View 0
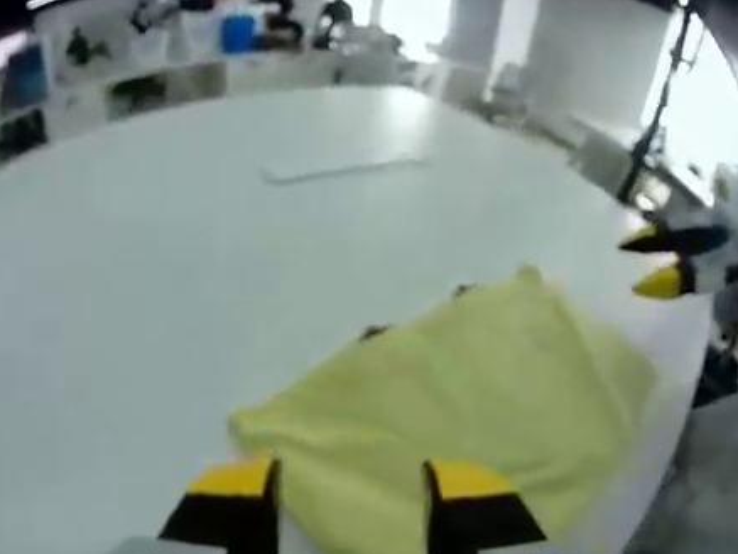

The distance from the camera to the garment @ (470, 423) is 24.4 cm.
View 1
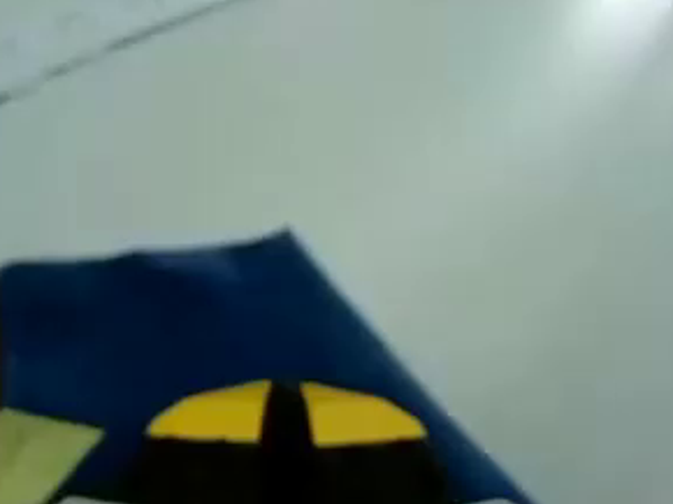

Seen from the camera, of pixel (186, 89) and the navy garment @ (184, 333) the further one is pixel (186, 89).
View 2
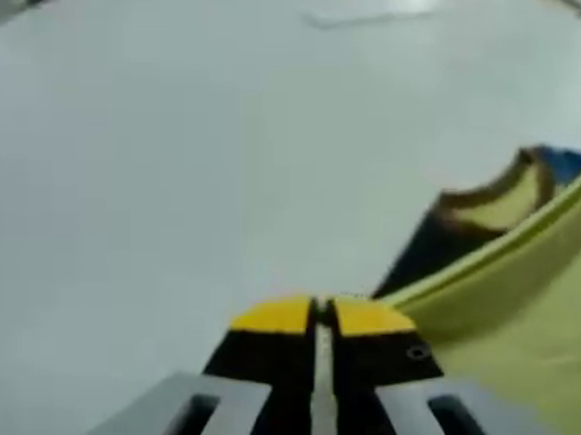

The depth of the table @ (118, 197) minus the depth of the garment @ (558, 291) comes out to 7.5 cm.
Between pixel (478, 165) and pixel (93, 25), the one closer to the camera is pixel (478, 165).
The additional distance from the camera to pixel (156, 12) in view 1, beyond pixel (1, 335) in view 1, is 9.9 cm.
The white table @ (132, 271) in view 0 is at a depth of 31.3 cm.
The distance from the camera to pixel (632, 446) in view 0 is 23.6 cm.
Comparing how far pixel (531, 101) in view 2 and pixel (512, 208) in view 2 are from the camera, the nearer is pixel (512, 208) in view 2.
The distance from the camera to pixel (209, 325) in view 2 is 19.3 cm.
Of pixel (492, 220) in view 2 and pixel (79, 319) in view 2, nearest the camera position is pixel (79, 319) in view 2.
